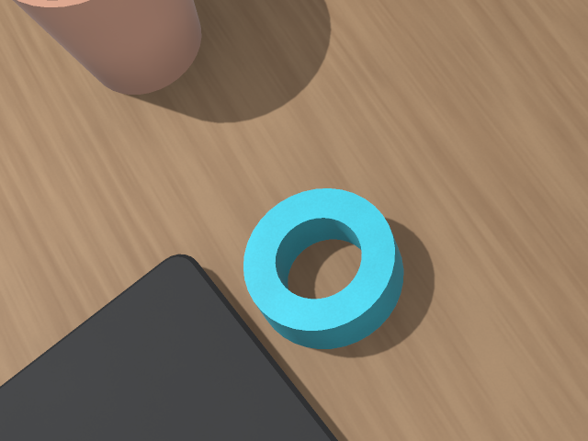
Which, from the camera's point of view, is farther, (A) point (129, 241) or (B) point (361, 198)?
(A) point (129, 241)

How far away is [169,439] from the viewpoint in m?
0.48

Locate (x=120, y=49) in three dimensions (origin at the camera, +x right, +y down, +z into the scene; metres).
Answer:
(-0.067, -0.066, 0.525)

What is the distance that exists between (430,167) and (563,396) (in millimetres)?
103

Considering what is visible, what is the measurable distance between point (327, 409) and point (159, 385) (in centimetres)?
6.1

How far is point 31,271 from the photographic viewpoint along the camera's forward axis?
0.54m

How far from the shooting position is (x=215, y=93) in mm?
555

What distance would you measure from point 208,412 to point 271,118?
127mm

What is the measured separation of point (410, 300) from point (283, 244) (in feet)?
0.17

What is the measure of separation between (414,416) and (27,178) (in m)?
0.19

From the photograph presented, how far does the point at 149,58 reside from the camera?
21.18 inches

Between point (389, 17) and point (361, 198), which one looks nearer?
point (361, 198)

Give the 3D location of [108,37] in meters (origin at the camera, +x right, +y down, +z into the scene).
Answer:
(-0.070, -0.069, 0.514)

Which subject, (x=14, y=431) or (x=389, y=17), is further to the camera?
(x=389, y=17)

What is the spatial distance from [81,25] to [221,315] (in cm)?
11.9

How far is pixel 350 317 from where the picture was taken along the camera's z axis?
0.48 meters

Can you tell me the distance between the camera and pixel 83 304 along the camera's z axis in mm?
528

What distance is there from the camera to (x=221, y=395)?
1.589 feet

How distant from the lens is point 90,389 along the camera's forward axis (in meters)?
0.50

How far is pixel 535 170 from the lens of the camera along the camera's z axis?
50.7 centimetres

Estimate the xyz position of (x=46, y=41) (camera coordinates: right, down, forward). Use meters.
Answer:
(-0.107, -0.077, 0.588)
